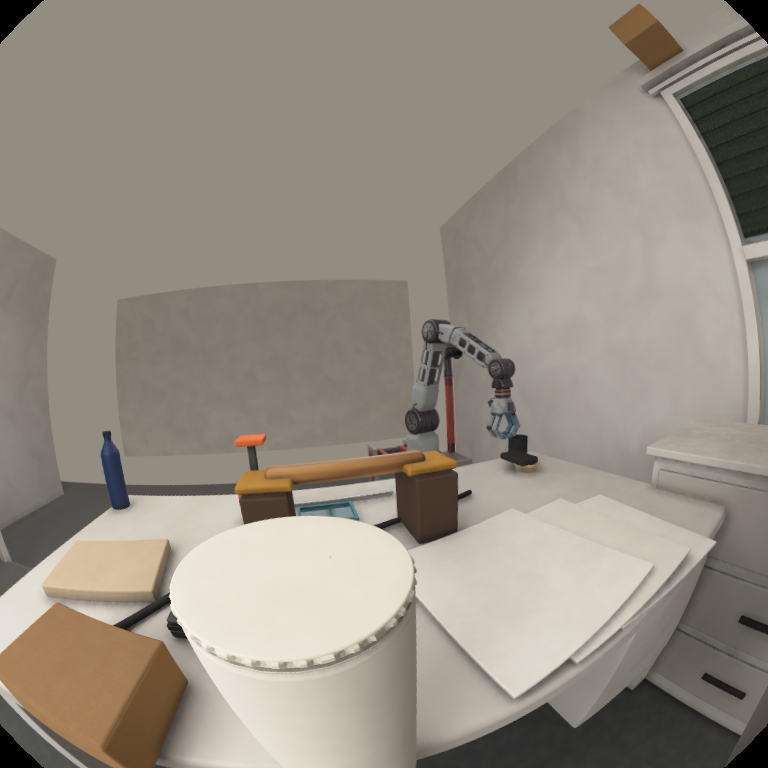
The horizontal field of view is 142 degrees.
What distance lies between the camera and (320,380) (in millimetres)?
4995

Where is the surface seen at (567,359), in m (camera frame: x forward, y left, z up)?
(1.740, -1.176, 0.157)

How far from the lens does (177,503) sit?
32.16 inches

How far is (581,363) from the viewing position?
5.336 feet

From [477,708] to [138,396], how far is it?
582.2 centimetres

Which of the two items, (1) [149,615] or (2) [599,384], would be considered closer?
(1) [149,615]

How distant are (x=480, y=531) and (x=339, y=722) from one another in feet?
2.058

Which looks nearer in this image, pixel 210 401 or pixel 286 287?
pixel 210 401

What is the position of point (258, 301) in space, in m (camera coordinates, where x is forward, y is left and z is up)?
(4.690, 2.068, 1.360)

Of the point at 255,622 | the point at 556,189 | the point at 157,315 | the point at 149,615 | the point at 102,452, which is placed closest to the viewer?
the point at 255,622

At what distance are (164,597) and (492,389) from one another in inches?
103.73

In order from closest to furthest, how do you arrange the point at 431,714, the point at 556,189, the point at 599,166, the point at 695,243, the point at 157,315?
the point at 431,714, the point at 695,243, the point at 599,166, the point at 556,189, the point at 157,315

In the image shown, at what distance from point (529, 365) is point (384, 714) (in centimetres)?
231.6

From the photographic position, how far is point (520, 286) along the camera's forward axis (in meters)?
2.108

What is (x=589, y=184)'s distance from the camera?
50.73 inches

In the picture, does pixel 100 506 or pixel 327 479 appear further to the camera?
pixel 100 506

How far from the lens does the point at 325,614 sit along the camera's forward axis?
3.34 inches

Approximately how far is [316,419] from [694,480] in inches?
192.78

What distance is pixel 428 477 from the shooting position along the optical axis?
626 mm

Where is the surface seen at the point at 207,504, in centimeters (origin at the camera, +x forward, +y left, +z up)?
(83.7, 57.2, -39.0)

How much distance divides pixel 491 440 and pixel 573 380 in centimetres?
110.8

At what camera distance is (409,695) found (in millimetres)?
94

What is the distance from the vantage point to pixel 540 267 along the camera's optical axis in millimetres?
1869
